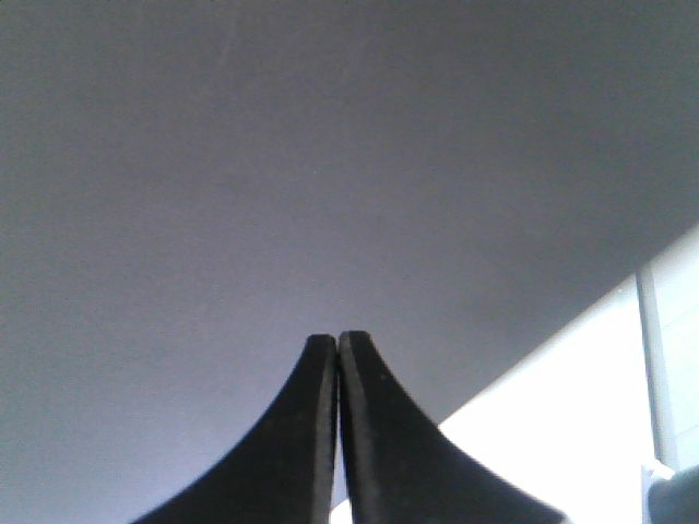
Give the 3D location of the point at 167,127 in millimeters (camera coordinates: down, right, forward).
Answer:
(-49, -75, 239)

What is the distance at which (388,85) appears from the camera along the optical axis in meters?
0.24

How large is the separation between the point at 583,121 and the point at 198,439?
1.219 ft

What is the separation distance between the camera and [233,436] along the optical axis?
456 mm

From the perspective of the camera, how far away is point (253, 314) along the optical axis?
0.34 m

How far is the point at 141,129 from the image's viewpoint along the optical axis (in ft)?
0.78

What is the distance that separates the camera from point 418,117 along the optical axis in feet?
0.84

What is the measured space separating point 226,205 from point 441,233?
0.13 metres

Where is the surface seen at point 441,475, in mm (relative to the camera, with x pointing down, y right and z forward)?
(30, 13, 67)

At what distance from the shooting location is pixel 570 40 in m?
0.23

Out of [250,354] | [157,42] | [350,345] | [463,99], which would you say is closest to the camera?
[350,345]

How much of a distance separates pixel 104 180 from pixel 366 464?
0.22m

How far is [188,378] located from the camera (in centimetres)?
38.2

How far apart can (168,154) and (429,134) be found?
12.5 centimetres

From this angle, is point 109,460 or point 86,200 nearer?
point 86,200

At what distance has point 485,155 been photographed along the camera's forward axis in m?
0.28

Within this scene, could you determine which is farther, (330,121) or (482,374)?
(482,374)

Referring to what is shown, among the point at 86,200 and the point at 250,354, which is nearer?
the point at 86,200

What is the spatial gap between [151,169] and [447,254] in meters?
0.18

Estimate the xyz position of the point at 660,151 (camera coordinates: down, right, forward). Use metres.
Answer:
(-0.046, 0.172, 0.287)

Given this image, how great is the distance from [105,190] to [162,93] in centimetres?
6.1

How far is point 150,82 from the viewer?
0.730ft

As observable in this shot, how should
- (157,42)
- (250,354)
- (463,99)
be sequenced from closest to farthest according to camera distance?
(157,42) < (463,99) < (250,354)
